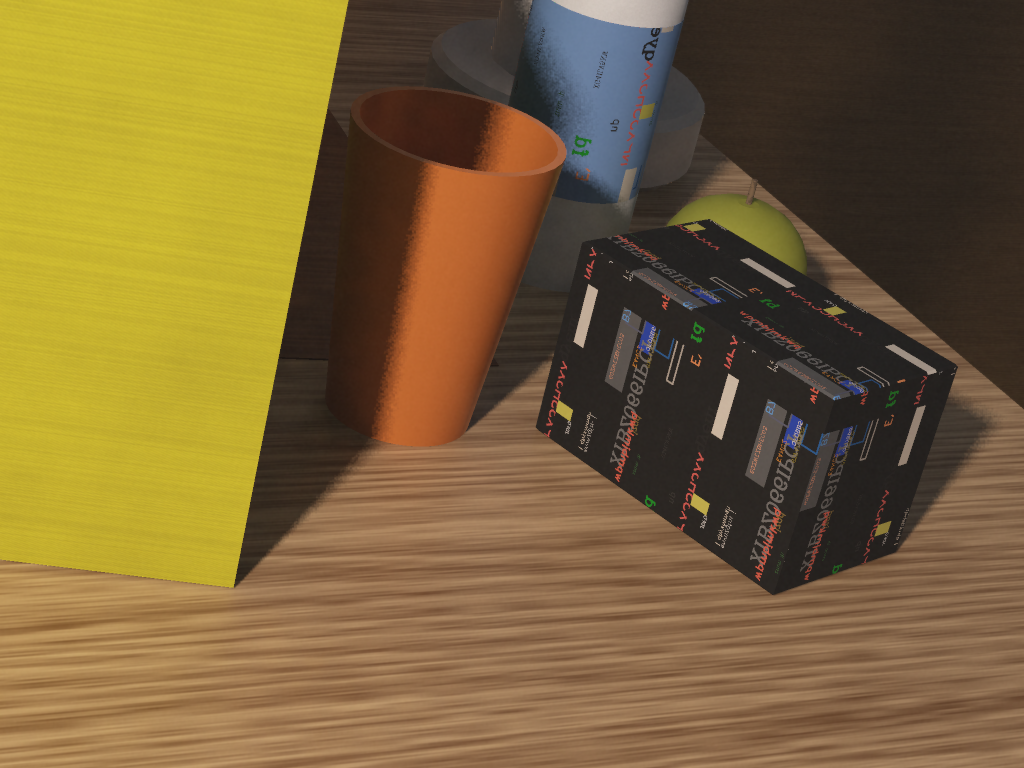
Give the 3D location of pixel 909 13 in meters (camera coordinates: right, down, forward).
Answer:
(0.685, -0.638, 4.168)

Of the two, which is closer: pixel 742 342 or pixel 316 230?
pixel 742 342

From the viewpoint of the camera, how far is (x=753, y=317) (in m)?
0.808

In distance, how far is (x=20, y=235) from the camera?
670 millimetres

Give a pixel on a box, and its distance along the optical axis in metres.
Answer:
(743,401), 0.794 metres

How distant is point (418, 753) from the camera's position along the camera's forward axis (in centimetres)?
67.9

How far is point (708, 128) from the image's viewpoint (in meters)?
3.420

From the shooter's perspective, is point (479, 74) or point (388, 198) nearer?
point (388, 198)

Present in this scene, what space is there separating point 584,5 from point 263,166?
11.42 inches

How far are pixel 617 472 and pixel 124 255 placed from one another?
230mm

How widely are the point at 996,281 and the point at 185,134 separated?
101.55 inches

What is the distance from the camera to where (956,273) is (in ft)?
10.278

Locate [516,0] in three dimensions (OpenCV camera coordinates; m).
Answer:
(0.002, -0.172, 1.087)

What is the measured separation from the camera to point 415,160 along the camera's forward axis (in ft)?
2.558

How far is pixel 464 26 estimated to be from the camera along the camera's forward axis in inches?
44.91

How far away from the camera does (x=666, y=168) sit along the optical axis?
1.097 metres

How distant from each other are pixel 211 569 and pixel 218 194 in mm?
123

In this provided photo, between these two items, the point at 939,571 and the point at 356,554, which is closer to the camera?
the point at 356,554
